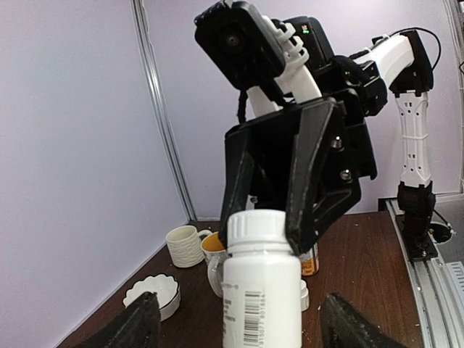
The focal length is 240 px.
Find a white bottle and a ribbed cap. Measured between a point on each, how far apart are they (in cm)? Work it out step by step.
White bottle: pixel (263, 270), depth ≈ 8.3 cm
Ribbed cap: pixel (259, 225), depth ≈ 9.1 cm
Offset across the image ≈ 1.5 cm
Depth offset = 9.1 − 8.3 = 0.8 cm
Straight-line distance = √(offset across the image² + depth offset²) = √(1.5² + 0.8²) = 1.7 cm
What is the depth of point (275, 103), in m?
0.161
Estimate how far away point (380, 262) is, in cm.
45.4
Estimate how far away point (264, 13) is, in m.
0.626
